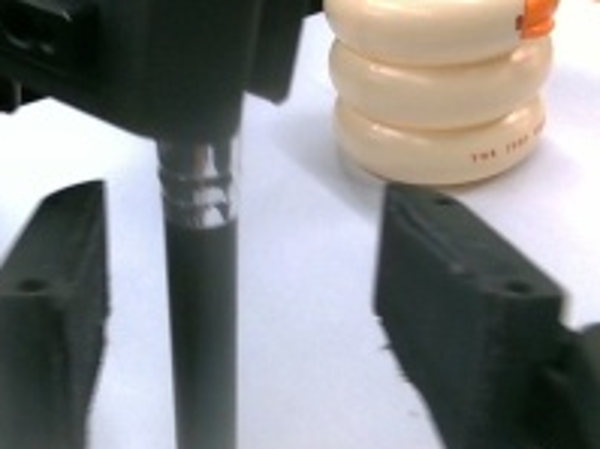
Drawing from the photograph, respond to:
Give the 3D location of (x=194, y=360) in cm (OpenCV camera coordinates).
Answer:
(-1.8, 2.3, 11.0)

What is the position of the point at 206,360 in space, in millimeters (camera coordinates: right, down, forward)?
(-16, 23, 110)

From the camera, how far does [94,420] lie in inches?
9.37

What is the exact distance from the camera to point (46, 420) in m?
0.07

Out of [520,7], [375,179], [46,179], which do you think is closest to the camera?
[520,7]

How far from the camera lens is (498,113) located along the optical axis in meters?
0.31

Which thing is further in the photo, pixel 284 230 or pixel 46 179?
pixel 46 179

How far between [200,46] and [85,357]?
0.04m

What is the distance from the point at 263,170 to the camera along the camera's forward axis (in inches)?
14.20

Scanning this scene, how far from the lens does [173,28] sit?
7.3 centimetres

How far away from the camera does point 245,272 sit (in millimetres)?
295

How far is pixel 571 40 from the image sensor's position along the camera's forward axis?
443 mm

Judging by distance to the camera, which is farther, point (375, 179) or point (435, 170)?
point (375, 179)

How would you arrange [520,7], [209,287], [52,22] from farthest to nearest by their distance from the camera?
1. [520,7]
2. [209,287]
3. [52,22]

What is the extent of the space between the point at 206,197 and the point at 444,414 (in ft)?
0.14

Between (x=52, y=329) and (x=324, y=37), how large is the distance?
1.498 feet

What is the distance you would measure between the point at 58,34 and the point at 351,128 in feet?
0.87

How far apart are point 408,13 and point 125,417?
19.5cm

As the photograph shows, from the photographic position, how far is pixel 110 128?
16.47 inches

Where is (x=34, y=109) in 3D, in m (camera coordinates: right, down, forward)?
(-0.195, -0.084, 0.456)

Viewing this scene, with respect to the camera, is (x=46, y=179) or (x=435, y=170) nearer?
(x=435, y=170)

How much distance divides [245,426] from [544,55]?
8.07 inches

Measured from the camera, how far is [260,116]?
41.0 centimetres
